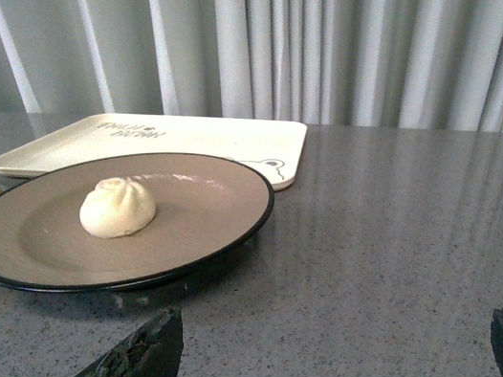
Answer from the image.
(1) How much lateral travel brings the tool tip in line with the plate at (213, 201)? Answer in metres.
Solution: left by 0.087 m
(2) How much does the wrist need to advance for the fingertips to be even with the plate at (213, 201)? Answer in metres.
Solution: 0.245 m
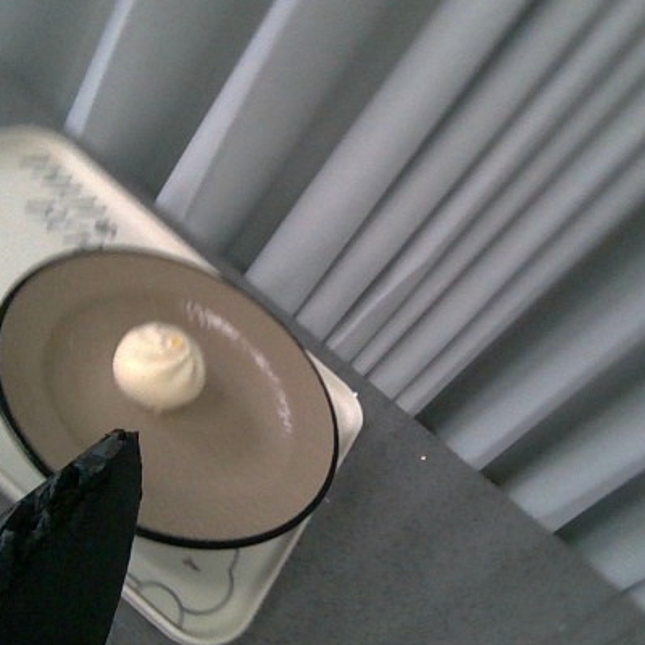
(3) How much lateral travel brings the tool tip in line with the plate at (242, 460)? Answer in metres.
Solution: left by 0.068 m
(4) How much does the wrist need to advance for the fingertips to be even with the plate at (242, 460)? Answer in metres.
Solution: 0.224 m
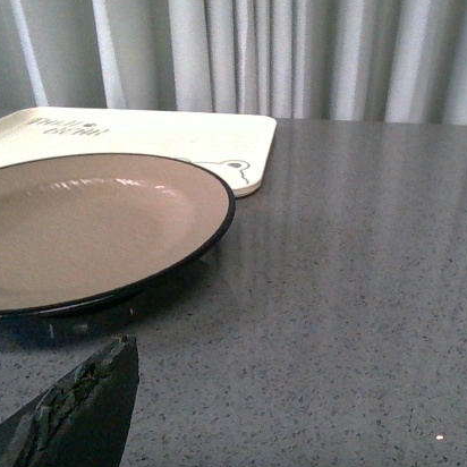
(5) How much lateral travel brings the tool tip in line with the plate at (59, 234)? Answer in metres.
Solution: left by 0.169 m
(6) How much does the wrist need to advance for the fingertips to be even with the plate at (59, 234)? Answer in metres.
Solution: 0.218 m
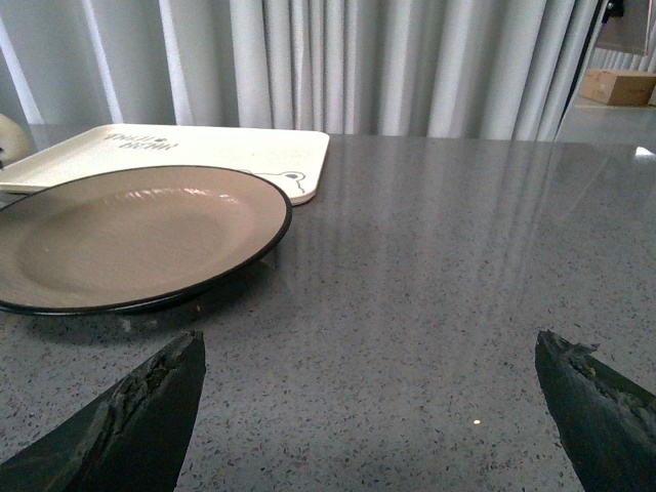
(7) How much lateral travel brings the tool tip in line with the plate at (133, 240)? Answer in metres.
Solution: left by 0.168 m
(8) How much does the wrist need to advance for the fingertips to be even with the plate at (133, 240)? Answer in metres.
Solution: 0.216 m
